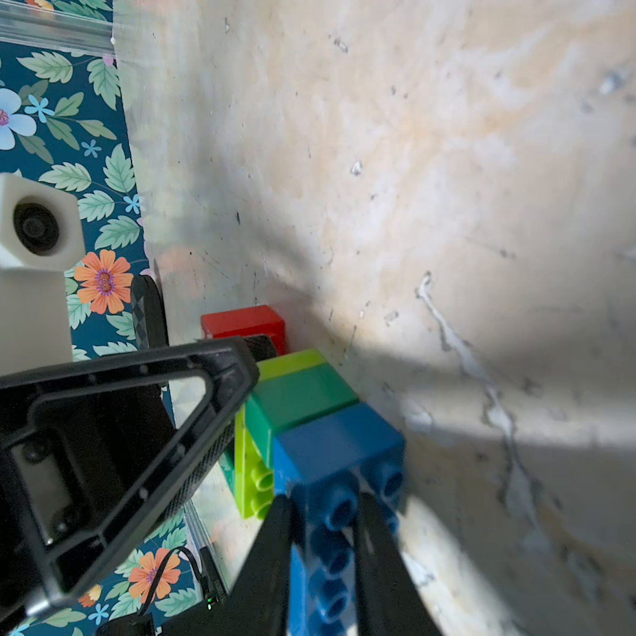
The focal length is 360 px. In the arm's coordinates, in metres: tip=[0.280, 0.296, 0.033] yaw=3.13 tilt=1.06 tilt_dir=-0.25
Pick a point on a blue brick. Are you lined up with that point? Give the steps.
Blue brick: pixel (338, 441)
Where the gripper would land if lowered vertically: (386, 480)
Offset right in the picture ≈ -0.001 m
Offset up in the picture ≈ 0.018 m
Picture right, in the arm's axes = (cos(yaw), sin(yaw)) = (cos(3.13), sin(3.13)) = (-1.000, 0.012)
Picture up, in the arm's axes = (-sin(yaw), cos(yaw)) = (-0.012, -1.000)
Move = offset right × picture right + offset up × picture up = -0.001 × (-1.000, 0.012) + 0.018 × (-0.012, -1.000) = (0.001, -0.018) m
Goal = tip + move = (0.280, 0.296) + (0.001, -0.018) = (0.281, 0.278) m
Length of the move = √(0.001² + (-0.018)²) = 0.018 m
Lined up (within 0.02 m)? 0.018 < 0.02, so yes
